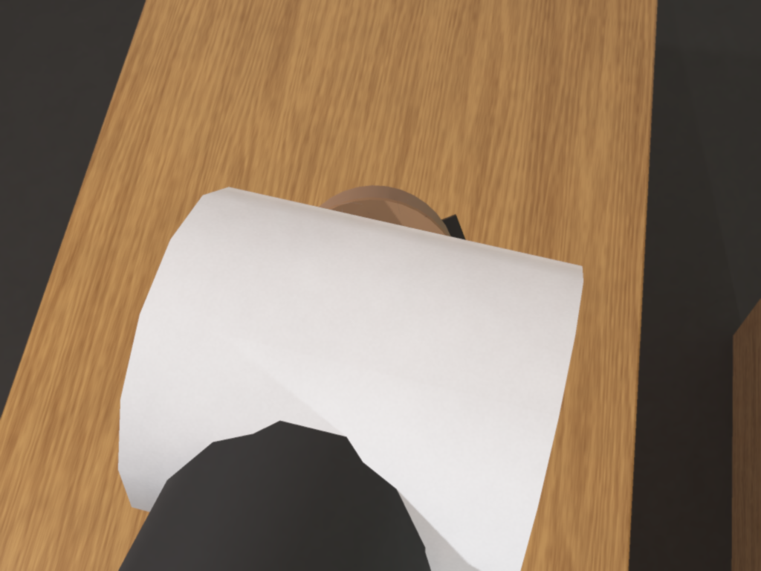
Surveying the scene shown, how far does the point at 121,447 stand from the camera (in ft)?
0.819

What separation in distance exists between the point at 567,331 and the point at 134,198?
0.792 m

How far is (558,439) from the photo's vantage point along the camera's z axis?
2.798 ft

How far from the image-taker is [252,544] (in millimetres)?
221

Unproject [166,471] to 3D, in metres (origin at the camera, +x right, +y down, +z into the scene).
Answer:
(-0.054, 0.046, 0.249)

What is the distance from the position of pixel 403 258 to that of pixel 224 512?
3.04 inches

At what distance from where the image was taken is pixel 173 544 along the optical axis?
227 mm

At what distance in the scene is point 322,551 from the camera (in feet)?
0.732

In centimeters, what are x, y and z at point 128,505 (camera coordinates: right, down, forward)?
(-21.1, 18.4, 83.5)

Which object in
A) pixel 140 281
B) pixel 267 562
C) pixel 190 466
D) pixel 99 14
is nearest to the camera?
pixel 267 562

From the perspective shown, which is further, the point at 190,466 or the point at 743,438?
the point at 743,438

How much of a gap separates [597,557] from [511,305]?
621 millimetres

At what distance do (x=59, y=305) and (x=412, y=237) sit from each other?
72.2cm

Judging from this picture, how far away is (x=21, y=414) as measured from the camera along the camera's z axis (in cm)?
87.3

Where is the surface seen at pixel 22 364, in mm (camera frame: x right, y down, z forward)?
(-322, 71, 894)

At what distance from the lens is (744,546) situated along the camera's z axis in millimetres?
1573

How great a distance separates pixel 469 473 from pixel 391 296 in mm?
46

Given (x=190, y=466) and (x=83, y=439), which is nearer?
(x=190, y=466)

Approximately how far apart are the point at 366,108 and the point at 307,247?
777 mm

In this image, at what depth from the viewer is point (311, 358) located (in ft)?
0.778

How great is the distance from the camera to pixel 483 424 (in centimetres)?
23.1

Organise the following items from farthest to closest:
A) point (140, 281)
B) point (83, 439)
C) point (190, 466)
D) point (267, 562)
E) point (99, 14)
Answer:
point (99, 14) > point (140, 281) > point (83, 439) > point (190, 466) > point (267, 562)
